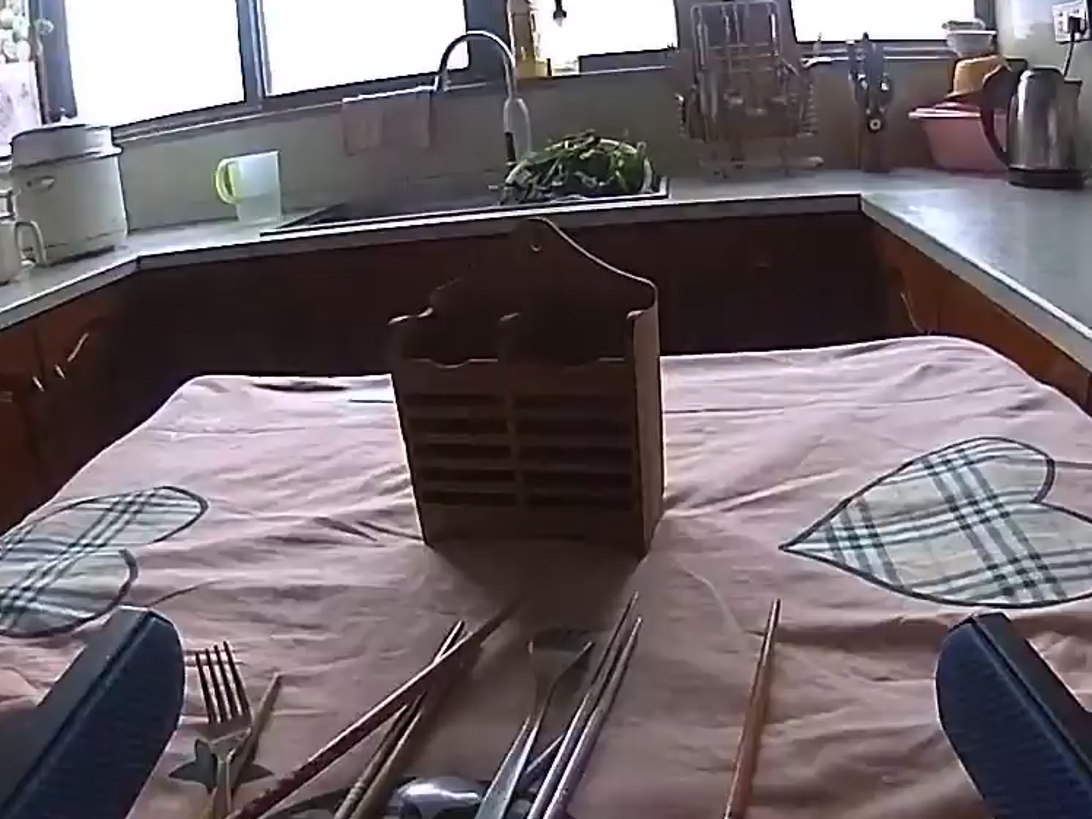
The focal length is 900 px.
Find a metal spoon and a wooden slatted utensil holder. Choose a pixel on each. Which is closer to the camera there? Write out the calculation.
Metal spoon: at (558, 653), depth ≈ 41.5 cm
Wooden slatted utensil holder: at (526, 375), depth ≈ 49.7 cm
Comparison: 41.5 < 49.7
Closer: metal spoon
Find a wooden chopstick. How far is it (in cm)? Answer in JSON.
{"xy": [761, 679], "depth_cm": 37.1}
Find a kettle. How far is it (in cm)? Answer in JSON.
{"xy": [1046, 100], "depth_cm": 142.9}
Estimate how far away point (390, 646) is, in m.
0.434
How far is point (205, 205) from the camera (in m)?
2.253
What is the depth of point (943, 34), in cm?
206.0
